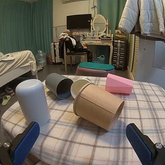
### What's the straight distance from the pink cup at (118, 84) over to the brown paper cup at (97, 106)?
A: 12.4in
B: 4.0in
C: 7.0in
C: 7.0in

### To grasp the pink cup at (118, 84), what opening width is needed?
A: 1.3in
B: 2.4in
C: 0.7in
B: 2.4in

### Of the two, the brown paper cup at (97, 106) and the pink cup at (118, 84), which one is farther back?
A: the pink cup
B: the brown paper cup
A: the pink cup

